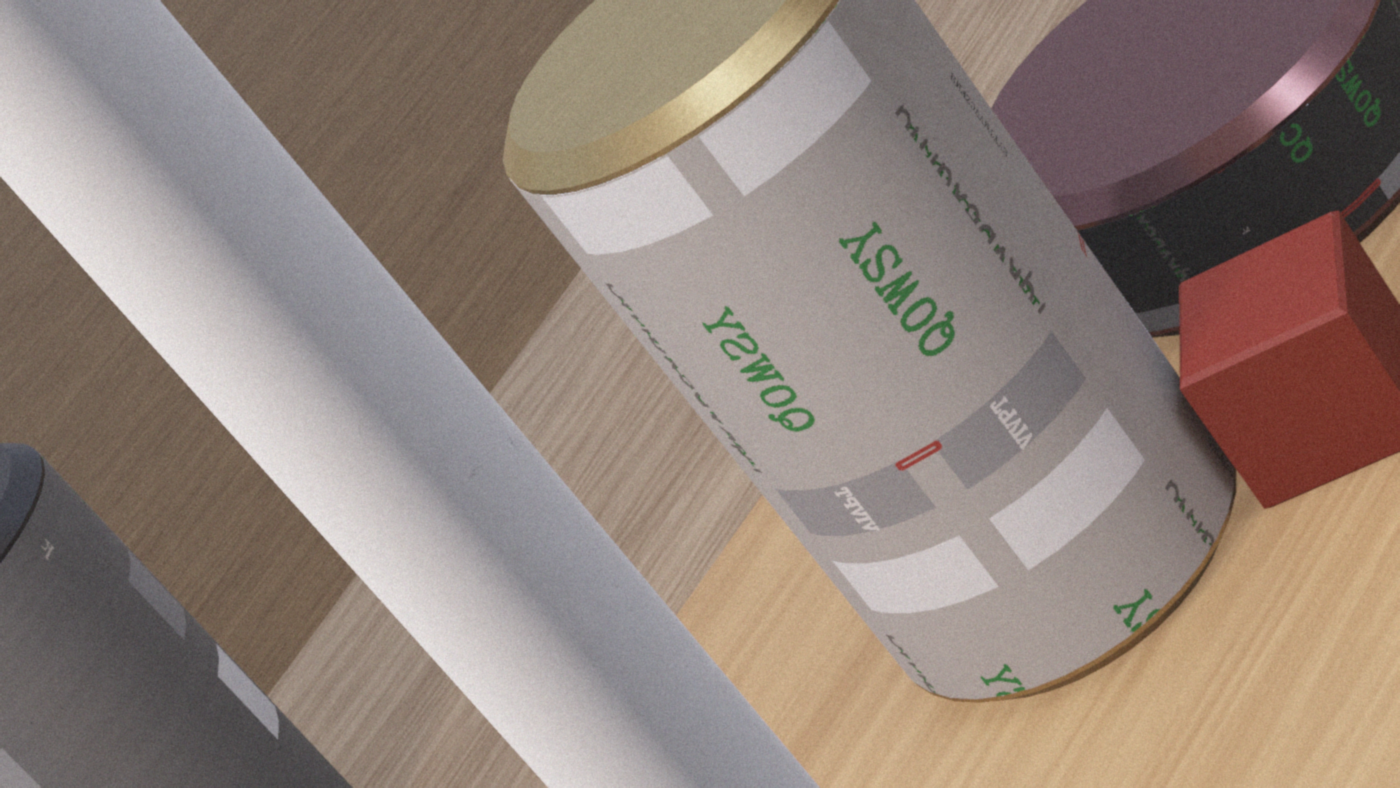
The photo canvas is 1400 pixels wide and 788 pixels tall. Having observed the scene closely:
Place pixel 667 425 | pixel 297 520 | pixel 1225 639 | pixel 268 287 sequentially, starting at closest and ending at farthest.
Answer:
pixel 268 287, pixel 1225 639, pixel 667 425, pixel 297 520

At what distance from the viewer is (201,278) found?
217mm

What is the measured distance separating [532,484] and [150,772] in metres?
0.375

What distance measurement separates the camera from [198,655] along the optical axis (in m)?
0.608

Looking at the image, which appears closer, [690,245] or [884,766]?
[690,245]

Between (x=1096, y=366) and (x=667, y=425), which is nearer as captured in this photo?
(x=1096, y=366)

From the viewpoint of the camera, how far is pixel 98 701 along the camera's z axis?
1.915 feet

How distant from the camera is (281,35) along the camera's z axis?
3.354 m

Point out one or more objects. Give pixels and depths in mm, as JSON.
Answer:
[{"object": "can", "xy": [1209, 129], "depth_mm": 538}]

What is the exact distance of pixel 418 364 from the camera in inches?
8.91

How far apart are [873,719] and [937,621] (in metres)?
0.039

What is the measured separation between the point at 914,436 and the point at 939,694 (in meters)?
0.059

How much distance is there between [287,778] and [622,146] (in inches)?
8.23

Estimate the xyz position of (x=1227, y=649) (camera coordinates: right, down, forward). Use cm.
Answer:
(8.2, 4.0, 48.6)

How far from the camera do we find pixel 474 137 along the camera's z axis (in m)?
2.768

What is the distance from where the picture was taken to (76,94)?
0.210 m

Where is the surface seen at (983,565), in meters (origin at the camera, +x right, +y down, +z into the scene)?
(0.044, 0.027, 0.487)

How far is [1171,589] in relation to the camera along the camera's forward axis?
49.6 cm
